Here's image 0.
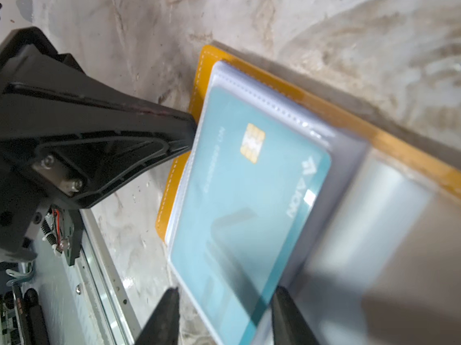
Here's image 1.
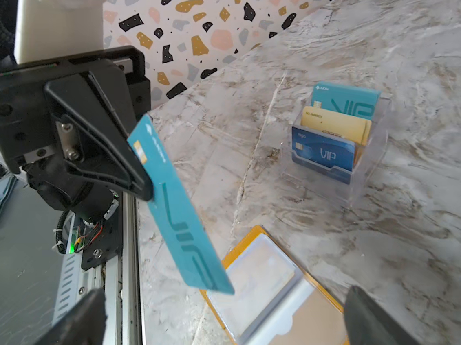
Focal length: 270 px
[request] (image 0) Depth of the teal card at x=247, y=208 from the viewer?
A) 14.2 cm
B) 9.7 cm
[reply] B) 9.7 cm
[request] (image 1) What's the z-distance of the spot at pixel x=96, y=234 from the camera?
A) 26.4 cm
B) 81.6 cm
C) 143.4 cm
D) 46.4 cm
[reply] D) 46.4 cm
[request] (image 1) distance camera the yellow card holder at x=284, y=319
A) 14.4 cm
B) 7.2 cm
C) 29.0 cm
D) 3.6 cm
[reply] C) 29.0 cm
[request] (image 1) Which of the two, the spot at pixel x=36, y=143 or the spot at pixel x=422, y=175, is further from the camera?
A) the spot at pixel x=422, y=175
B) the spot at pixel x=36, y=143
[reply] A) the spot at pixel x=422, y=175
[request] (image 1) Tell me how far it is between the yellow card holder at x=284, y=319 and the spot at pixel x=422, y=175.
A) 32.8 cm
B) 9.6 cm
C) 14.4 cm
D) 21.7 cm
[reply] D) 21.7 cm
